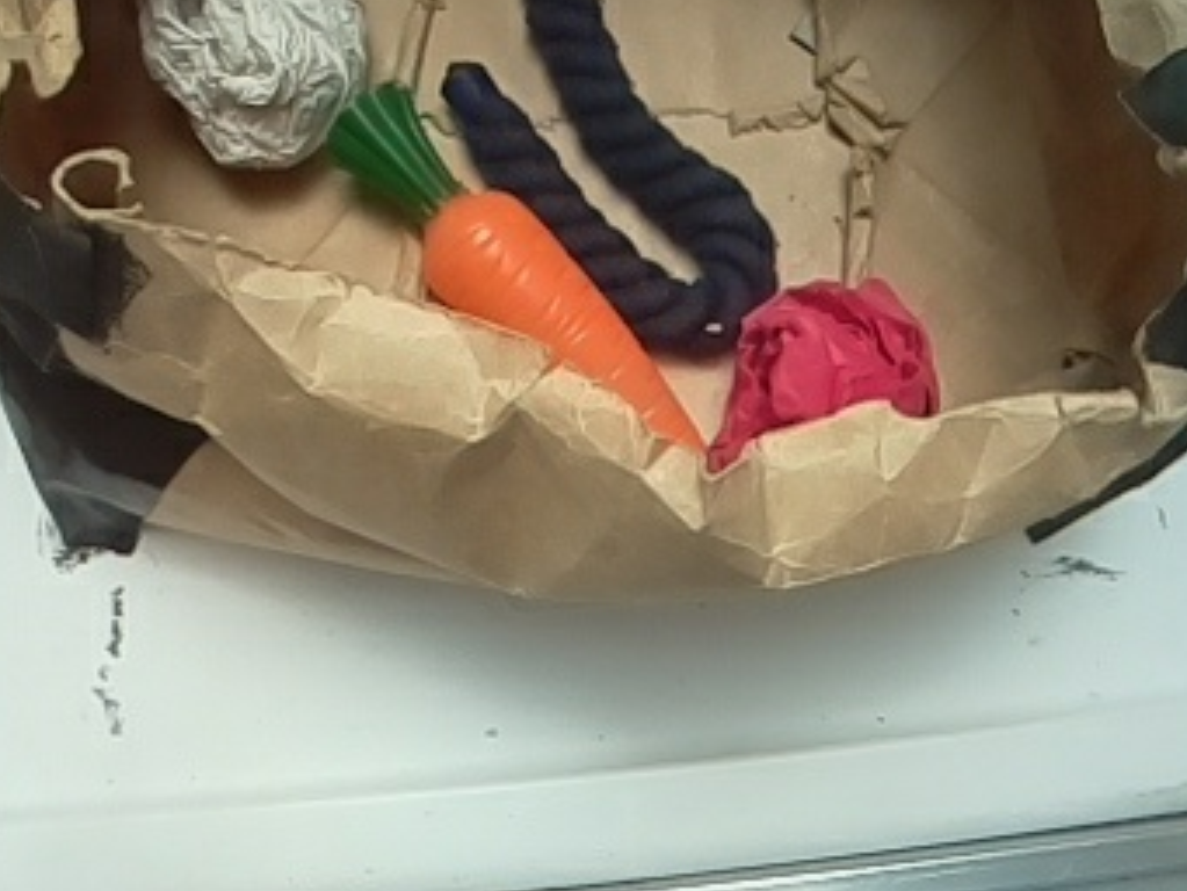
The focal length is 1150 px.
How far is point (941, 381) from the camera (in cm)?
28.4
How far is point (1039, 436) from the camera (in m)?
0.187
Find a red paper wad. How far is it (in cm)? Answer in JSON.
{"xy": [826, 367], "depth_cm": 26.9}
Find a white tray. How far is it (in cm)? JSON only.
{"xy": [600, 729], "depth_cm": 28.4}
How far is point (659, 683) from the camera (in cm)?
28.4
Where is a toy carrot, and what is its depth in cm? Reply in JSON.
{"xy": [520, 262], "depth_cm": 26.3}
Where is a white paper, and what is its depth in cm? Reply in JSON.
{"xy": [255, 22], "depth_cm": 25.1}
